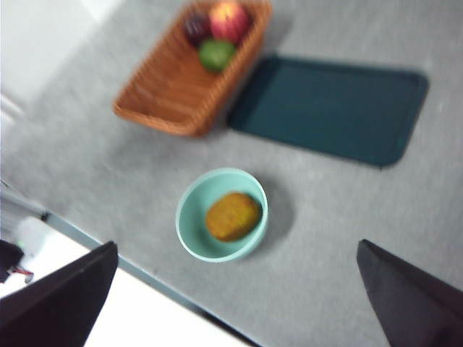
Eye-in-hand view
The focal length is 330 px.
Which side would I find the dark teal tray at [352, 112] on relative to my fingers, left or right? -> right
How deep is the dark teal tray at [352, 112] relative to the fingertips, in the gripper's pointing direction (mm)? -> ~357 mm
